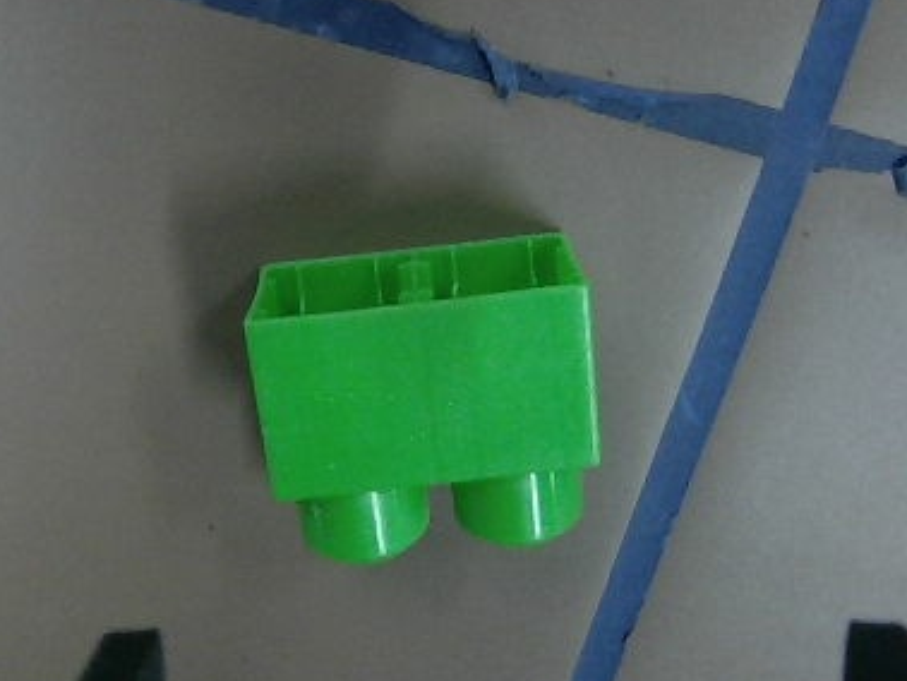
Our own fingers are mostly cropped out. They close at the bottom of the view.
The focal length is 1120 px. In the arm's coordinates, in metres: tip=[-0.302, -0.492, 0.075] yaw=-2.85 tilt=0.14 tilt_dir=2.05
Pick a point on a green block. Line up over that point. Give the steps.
Green block: at (413, 370)
Going straight down, the gripper lands at: (470, 489)
Gap right in the picture: about -0.010 m
Gap up in the picture: about 0.026 m
Picture right, in the arm's axes = (cos(yaw), sin(yaw)) = (cos(-2.85), sin(-2.85)) = (-0.958, -0.287)
Picture up, in the arm's axes = (-sin(yaw), cos(yaw)) = (0.287, -0.958)
Move = gap right * picture right + gap up * picture up = -0.010 * (-0.958, -0.287) + 0.026 * (0.287, -0.958) = (0.017, -0.022) m
New position = tip + move = (-0.302, -0.492) + (0.017, -0.022) = (-0.285, -0.514) m
Distance to move = sqrt(0.017^2 + (-0.022)^2) = 0.028 m
Already lined up (within 0.02 m)? 0.028 >= 0.02, so no
